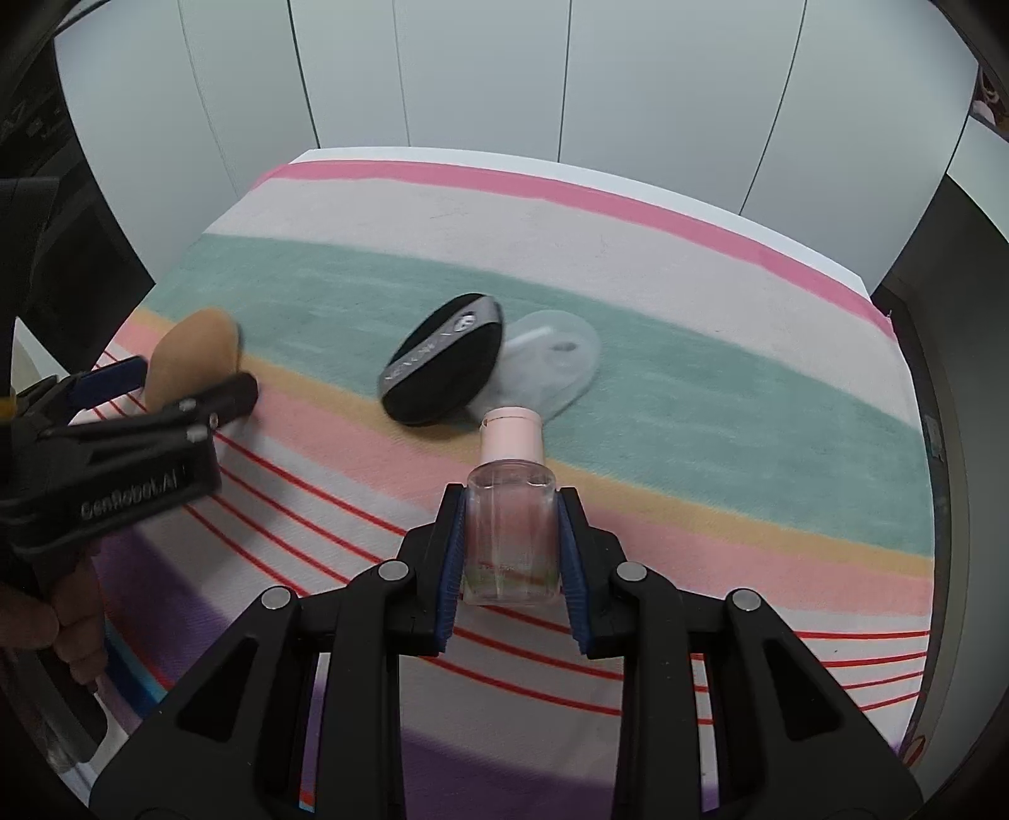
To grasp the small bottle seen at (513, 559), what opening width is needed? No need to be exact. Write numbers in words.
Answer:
Twenty-five millimetres.
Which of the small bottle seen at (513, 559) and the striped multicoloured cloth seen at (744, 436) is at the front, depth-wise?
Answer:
The small bottle.
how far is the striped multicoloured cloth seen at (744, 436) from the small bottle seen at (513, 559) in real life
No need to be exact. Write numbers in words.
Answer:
One hundred eight millimetres.
